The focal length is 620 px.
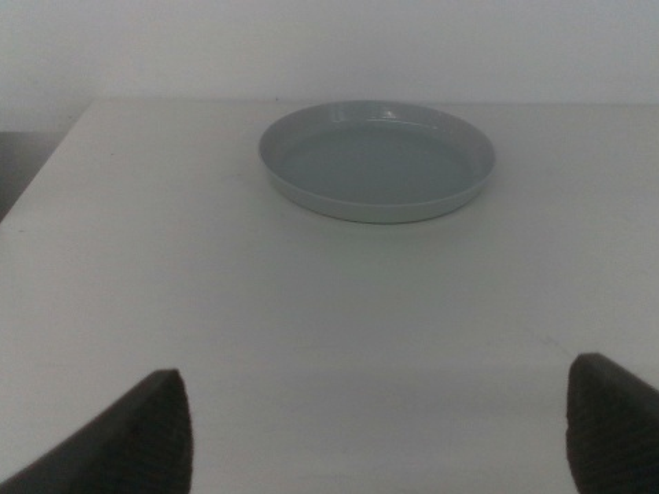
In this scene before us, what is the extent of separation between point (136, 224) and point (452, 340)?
23.2 centimetres

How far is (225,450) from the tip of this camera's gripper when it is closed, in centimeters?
18.3

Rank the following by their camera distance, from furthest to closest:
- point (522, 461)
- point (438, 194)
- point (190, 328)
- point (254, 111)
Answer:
point (254, 111), point (438, 194), point (190, 328), point (522, 461)

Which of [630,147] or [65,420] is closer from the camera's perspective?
[65,420]

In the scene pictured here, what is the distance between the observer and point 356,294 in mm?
377

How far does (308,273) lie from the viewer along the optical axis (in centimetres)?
39.4

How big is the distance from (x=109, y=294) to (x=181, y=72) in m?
0.31

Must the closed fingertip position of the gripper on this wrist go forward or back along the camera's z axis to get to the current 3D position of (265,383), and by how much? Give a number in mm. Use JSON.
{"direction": "forward", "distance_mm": 197}

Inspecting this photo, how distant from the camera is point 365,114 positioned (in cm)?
58.0

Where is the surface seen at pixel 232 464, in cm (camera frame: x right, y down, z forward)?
(-4.2, 9.5, 27.6)

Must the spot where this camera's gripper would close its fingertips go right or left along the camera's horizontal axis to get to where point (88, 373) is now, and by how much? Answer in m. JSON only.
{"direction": "left", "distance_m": 0.132}

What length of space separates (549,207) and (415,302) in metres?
0.16

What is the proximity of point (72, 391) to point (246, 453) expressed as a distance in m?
0.10

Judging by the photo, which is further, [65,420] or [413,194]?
[413,194]

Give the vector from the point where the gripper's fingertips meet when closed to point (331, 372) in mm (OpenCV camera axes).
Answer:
(-9, 34, 204)

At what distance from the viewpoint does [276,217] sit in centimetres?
44.9

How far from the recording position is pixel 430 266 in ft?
1.31

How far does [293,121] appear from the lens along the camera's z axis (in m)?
0.55

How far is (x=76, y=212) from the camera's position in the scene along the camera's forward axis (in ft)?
1.48

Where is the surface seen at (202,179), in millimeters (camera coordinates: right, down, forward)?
(-99, -53, 494)

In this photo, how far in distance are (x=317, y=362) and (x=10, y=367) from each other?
0.15 m

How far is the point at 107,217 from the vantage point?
445mm

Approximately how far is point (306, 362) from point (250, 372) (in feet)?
0.10

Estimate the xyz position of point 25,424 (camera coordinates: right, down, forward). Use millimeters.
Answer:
(-139, 82, 295)

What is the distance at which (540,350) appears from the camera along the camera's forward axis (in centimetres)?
33.6

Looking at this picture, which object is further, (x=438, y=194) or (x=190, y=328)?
(x=438, y=194)

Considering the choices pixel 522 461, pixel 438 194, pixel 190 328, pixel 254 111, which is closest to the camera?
pixel 522 461
